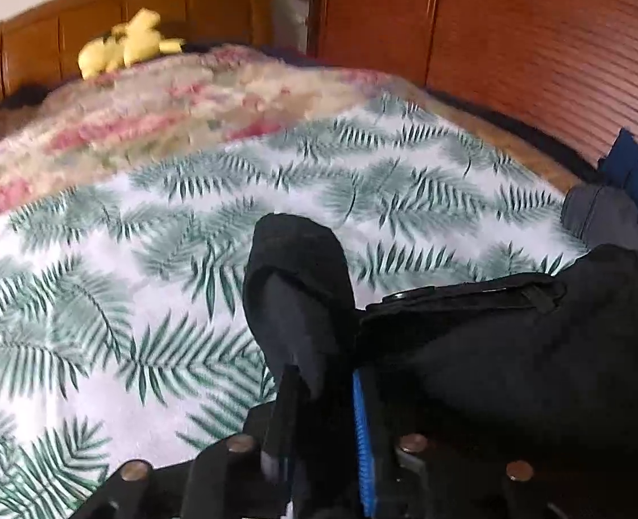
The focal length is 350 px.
### Looking at this photo, is pixel column 346, row 76 or pixel column 489, row 469 farther from where the picture was taken?
Pixel column 346, row 76.

### Looking at this photo, what's the depth of pixel column 390, row 277? Measure in cm.
30 cm.

### Is pixel column 443, row 465 more remote from the camera than pixel column 166, row 428? True or false?
False.

### How much farther off is pixel column 423, row 35 than pixel column 475, row 136? Measure in cm.
36 cm.

